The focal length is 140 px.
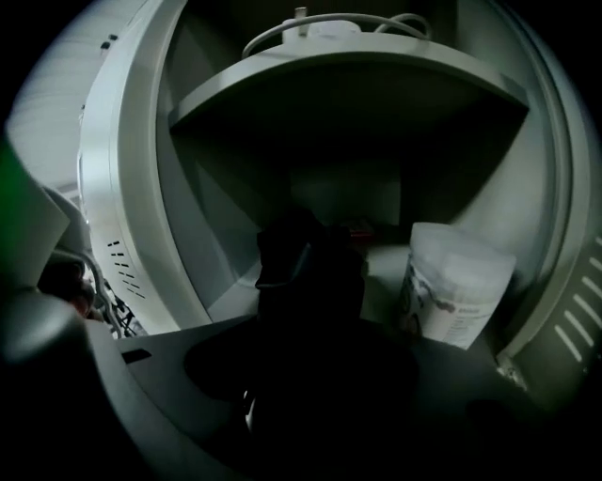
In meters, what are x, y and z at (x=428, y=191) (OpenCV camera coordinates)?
(0.252, -0.103, 0.219)

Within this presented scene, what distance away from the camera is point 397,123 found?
5.71 inches

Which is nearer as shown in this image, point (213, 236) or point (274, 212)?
point (213, 236)

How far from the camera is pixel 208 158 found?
0.438 feet

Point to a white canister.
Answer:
[456, 287]

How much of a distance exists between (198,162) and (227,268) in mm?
130

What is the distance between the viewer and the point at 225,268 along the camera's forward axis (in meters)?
0.166

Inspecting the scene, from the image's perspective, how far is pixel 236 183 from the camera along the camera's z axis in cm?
18.6

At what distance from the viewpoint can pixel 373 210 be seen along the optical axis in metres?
0.394

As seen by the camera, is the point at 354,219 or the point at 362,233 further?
the point at 354,219

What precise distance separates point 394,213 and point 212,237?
1.493 feet

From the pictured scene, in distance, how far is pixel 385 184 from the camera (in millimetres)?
356

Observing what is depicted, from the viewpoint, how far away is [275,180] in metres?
0.313

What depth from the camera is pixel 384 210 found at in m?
0.385

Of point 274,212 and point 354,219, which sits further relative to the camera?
point 354,219

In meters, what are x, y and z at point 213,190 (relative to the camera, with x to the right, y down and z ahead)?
(-0.104, -0.063, 0.148)
